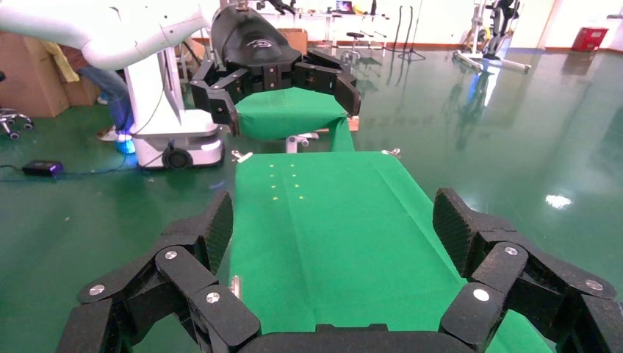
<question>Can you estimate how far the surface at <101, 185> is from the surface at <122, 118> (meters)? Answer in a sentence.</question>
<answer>The distance is about 0.61 m.</answer>
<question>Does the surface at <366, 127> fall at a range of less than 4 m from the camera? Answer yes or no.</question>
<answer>yes</answer>
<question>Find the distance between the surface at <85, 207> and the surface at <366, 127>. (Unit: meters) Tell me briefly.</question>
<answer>Around 1.98 m, point to point.</answer>
